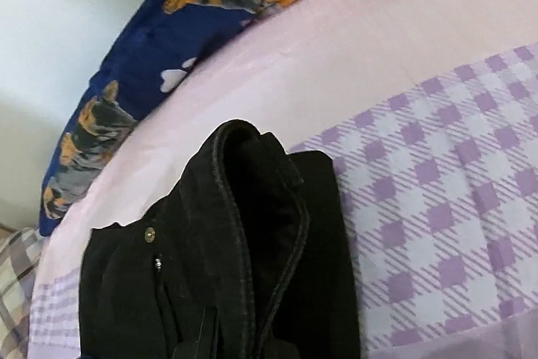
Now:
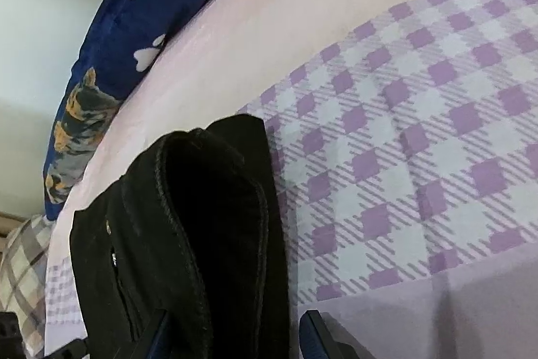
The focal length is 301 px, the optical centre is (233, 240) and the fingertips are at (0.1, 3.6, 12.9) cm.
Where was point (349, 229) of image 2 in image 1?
[426, 278]
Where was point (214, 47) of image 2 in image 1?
[253, 78]
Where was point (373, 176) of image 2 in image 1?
[448, 228]
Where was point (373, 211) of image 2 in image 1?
[449, 262]
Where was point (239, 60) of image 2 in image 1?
[289, 94]
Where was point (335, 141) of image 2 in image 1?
[408, 191]
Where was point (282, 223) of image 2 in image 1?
[352, 268]
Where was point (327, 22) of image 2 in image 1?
[392, 70]
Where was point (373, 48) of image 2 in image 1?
[443, 105]
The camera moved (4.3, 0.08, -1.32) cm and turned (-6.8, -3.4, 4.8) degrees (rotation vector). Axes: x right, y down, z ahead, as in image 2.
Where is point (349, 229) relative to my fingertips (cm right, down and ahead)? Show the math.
Same point in image 1: (426, 278)
Lens distortion: too large to triangulate
Estimated depth ~ 12.0 cm
Right of the camera ~ 4.8 cm
Down from the camera ~ -0.4 cm
From the fingertips = (right, down, depth) - fingertips = (4.8, -0.4, 12.0) - (0.1, 3.6, 12.9) = (4.7, -4.0, -0.9) cm
Between the fingers? no
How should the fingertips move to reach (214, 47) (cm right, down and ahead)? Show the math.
Same point in image 1: (253, 78)
Lens distortion: too large to triangulate
Estimated depth ~ 25.9 cm
Right of the camera ~ -2.0 cm
Down from the camera ~ -19.6 cm
From the fingertips = (right, down, depth) - fingertips = (-2.0, -19.6, 25.9) - (0.1, 3.6, 12.9) = (-2.1, -23.2, 13.0) cm
Between the fingers? no
